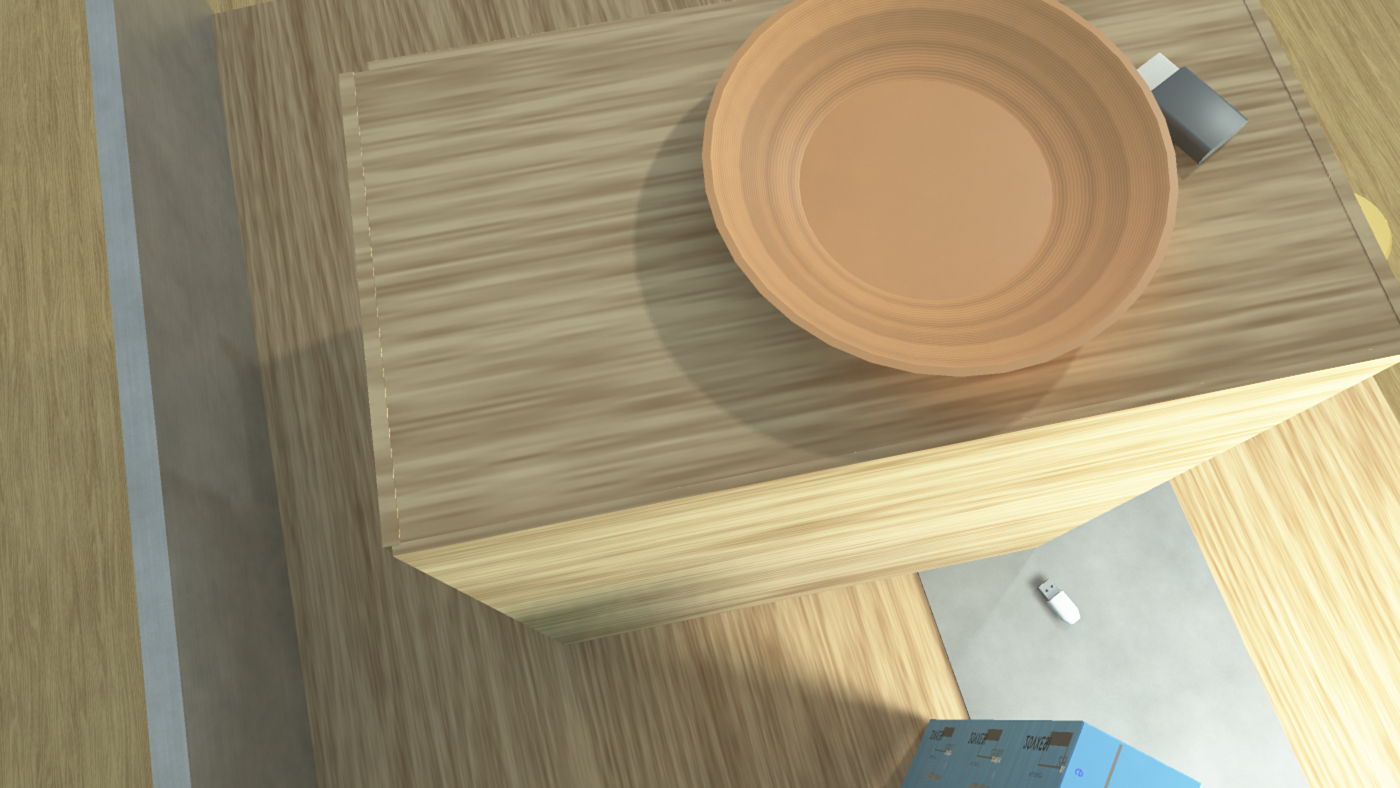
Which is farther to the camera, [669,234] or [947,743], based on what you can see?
[947,743]

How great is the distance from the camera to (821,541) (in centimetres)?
47.7

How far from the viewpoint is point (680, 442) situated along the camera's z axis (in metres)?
0.33

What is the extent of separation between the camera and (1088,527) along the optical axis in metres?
0.73

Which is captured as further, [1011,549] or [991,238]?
[1011,549]

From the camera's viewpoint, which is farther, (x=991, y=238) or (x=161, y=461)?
(x=161, y=461)

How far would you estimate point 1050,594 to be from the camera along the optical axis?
0.71m

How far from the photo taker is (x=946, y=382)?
0.33 meters

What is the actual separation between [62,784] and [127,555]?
1.076 feet

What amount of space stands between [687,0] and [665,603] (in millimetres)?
599

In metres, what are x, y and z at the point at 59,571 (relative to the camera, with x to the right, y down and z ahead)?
(-0.982, 0.272, 1.442)

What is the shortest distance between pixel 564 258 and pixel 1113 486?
12.86 inches

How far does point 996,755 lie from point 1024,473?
0.597 ft

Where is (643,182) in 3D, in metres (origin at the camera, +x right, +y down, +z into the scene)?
(-0.022, -0.081, 0.361)

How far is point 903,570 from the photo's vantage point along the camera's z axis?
27.17 inches

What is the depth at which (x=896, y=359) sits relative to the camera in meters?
0.31

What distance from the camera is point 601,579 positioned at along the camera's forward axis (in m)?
0.45

